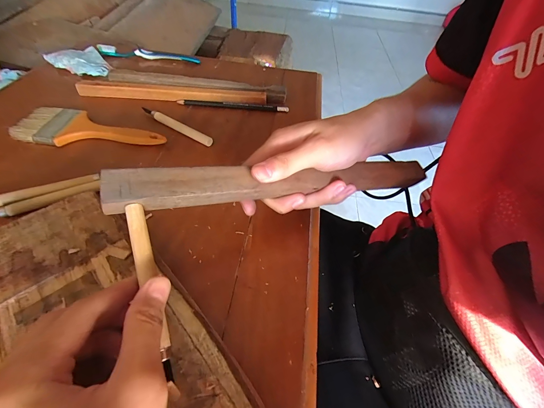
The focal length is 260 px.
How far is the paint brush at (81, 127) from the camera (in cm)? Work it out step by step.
Opposite edges: (10, 136), (165, 137)
True size parallel to the image plane ≈ 20.9 cm
Apparent size = √((165 − 10)² + (137 − 136)²) = 155 px
Distance = focal length × true size / apparent size = 260 × 20.9 / 155 = 35.1 cm
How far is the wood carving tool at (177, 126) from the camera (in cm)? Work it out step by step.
Opposite edges: (142, 108), (212, 143)
True size parallel to the image plane ≈ 11.3 cm
Apparent size = √((212 − 142)² + (143 − 108)²) = 78 px
Distance = focal length × true size / apparent size = 260 × 11.3 / 78 = 37.7 cm
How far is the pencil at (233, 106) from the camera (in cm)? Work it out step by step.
Opposite edges: (177, 103), (289, 109)
True size parallel to the image plane ≈ 18.1 cm
Apparent size = √((289 − 177)² + (109 − 103)²) = 112 px
Distance = focal length × true size / apparent size = 260 × 18.1 / 112 = 42.0 cm
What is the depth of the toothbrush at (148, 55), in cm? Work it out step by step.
Opposite edges: (96, 49), (199, 59)
True size parallel to the image plane ≈ 20.6 cm
Apparent size = √((199 − 96)² + (59 − 49)²) = 103 px
Distance = focal length × true size / apparent size = 260 × 20.6 / 103 = 52.0 cm
